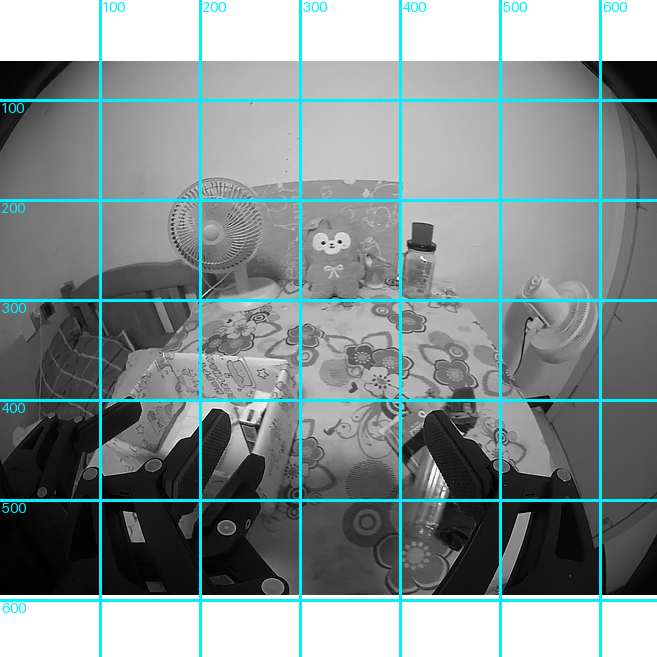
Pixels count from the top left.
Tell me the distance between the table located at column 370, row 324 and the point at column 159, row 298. Roughly 76.4 cm.
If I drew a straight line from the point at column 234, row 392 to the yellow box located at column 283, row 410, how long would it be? ~10.0 cm
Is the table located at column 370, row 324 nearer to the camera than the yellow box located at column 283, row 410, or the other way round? The yellow box is closest.
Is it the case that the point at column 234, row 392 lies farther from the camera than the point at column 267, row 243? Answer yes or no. No.
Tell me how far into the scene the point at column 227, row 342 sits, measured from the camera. The camera is 49.1 cm from the point at column 227, row 342.
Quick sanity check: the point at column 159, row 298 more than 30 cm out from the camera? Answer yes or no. Yes.
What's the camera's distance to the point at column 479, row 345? Roughly 44.5 cm.
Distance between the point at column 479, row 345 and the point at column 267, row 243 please It's about 60.6 cm.
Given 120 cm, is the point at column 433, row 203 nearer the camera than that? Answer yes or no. Yes.
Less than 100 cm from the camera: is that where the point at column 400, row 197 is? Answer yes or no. Yes.
